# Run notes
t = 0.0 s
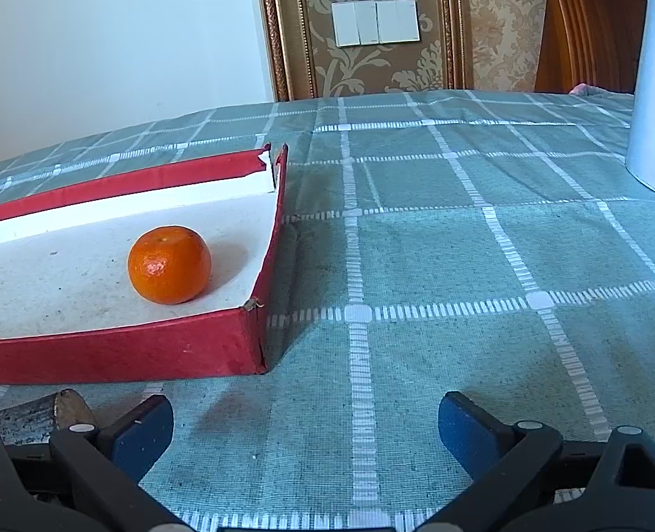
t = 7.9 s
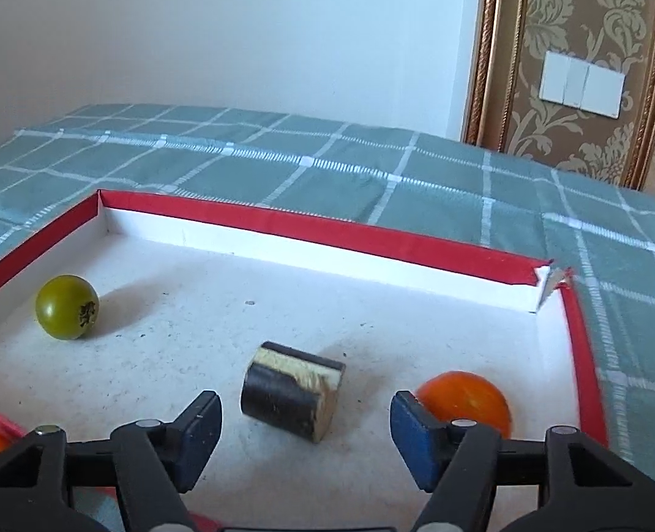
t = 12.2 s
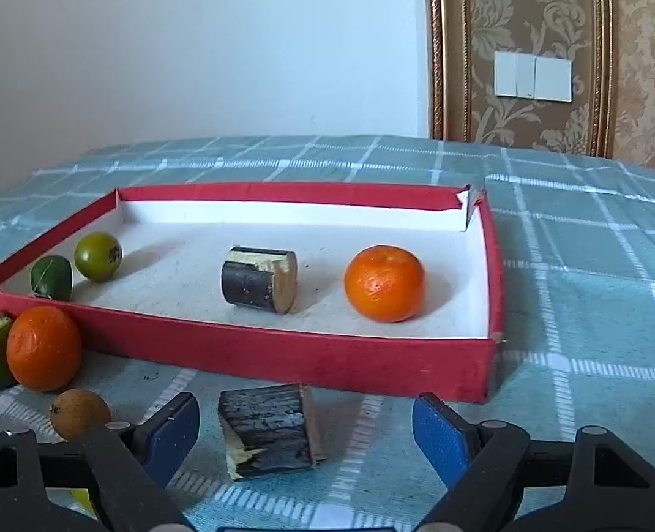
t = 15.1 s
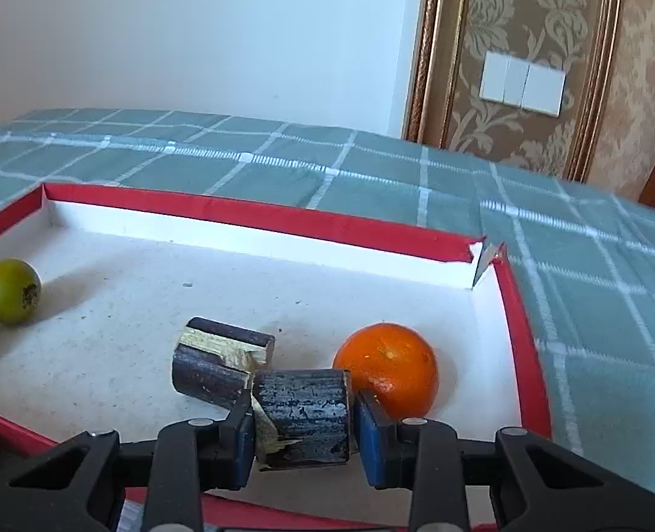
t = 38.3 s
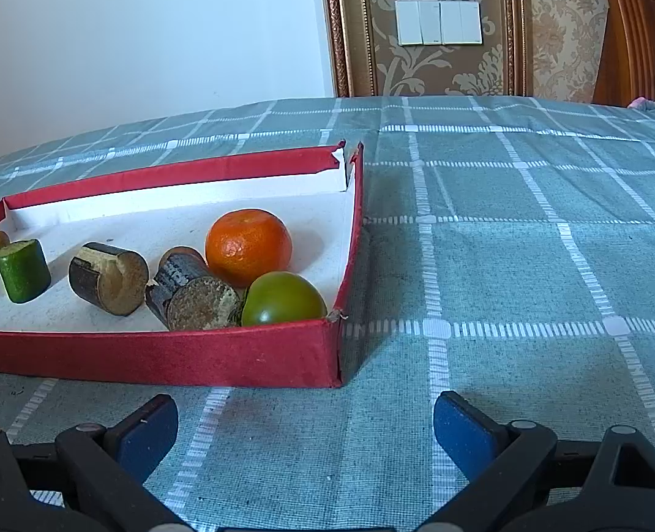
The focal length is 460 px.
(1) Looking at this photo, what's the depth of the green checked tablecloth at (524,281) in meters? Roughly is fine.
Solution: Around 0.22 meters
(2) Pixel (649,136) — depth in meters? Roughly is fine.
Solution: Around 0.44 meters
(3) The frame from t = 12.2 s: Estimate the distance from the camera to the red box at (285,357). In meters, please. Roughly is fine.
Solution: Around 0.19 meters
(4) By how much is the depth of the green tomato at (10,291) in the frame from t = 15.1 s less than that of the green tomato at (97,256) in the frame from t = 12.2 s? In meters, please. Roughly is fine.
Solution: 0.09 meters
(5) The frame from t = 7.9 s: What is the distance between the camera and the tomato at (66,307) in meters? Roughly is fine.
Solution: Around 0.20 meters
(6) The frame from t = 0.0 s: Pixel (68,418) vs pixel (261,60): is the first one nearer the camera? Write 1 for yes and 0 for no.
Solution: 1
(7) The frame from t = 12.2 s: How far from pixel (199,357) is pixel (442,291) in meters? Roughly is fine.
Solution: Around 0.15 meters
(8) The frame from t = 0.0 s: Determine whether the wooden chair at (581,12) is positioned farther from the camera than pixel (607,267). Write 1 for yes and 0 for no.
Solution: 1
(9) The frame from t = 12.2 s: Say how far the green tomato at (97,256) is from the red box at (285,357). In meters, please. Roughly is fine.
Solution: Around 0.17 meters
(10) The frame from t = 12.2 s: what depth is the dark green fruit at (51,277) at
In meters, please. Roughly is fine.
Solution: Around 0.26 meters
